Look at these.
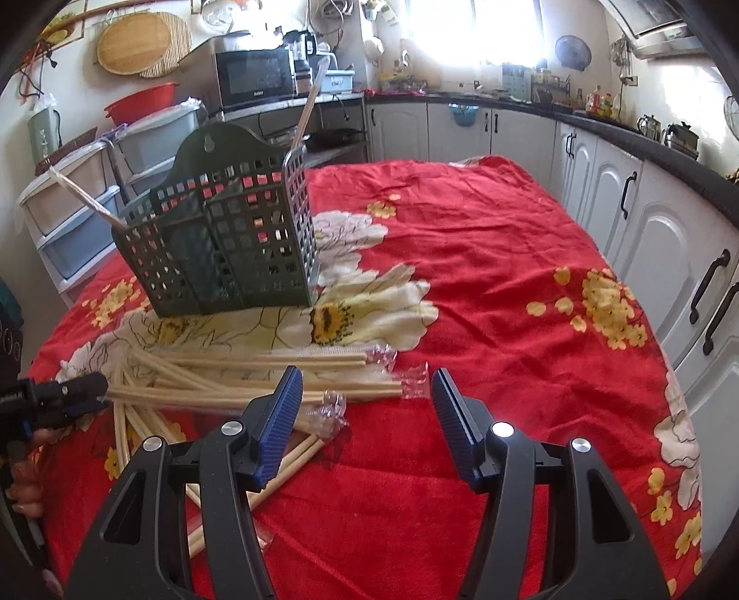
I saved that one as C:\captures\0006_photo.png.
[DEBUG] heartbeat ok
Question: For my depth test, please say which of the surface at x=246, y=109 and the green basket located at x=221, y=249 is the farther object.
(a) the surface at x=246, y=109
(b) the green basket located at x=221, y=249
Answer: a

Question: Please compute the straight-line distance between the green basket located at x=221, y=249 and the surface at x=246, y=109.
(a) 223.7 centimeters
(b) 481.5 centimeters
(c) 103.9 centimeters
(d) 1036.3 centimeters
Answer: c

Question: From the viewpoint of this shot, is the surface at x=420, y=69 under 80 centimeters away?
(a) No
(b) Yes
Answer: a

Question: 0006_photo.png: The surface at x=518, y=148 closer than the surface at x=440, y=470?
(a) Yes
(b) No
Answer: b

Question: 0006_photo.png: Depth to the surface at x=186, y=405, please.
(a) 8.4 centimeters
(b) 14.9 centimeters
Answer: b

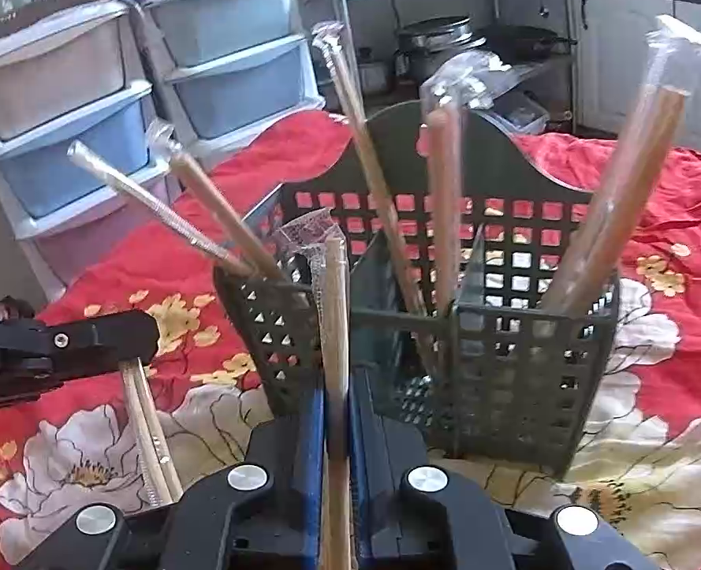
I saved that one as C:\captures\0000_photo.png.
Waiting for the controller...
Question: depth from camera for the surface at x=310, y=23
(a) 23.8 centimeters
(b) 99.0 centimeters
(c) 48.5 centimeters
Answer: b

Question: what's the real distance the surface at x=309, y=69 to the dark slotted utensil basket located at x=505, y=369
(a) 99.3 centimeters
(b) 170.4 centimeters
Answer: a

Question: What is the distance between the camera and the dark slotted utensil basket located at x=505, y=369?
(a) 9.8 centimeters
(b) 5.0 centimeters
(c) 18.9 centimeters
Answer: c

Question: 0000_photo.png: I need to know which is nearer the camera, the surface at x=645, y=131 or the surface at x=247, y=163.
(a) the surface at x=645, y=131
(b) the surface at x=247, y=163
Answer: a

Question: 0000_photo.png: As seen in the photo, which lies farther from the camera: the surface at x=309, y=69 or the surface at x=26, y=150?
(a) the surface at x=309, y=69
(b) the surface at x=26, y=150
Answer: a

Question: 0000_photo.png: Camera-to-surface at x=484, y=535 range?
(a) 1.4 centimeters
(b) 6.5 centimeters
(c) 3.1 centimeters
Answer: b

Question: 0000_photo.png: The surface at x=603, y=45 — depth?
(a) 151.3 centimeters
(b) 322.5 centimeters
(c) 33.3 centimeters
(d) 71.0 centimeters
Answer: a

